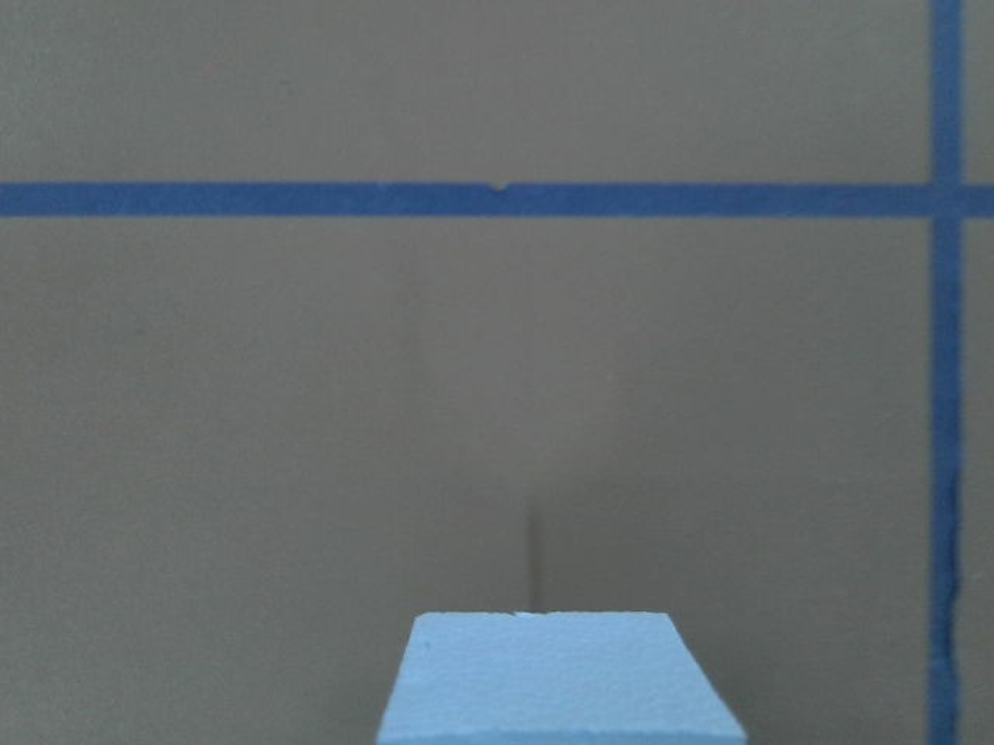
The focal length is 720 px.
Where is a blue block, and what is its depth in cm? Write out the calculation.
Location: (488, 679)
Opposite edges: (398, 679), (705, 679)
Apparent size = 705 − 398 = 307 px
True size ≈ 5.9 cm
Distance = focal length × true size ÷ apparent size = 720 × 5.9 ÷ 307 = 13.8 cm
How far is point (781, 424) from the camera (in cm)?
21.6
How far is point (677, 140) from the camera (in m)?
0.215
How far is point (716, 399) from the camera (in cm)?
21.5
